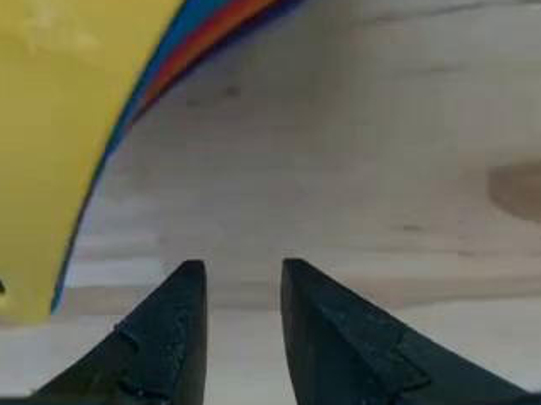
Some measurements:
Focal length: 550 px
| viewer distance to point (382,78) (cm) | 15 |
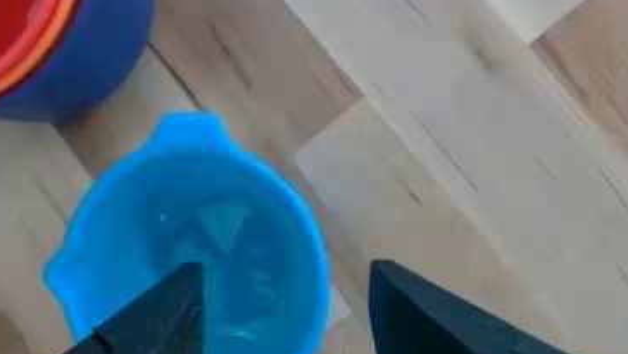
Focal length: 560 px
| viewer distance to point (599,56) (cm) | 17 |
